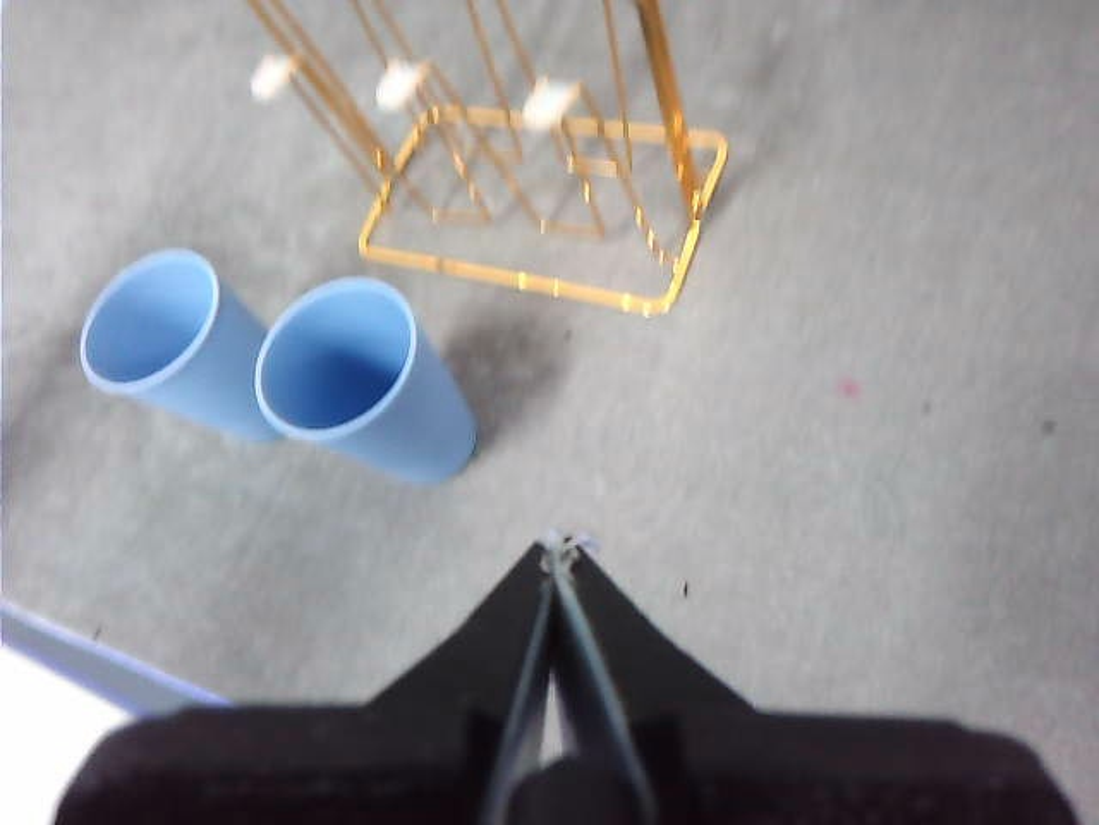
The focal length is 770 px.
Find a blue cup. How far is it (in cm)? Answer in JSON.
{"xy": [352, 382], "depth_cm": 42.7}
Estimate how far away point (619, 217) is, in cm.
48.4
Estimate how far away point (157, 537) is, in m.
0.477
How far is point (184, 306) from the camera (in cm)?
45.5
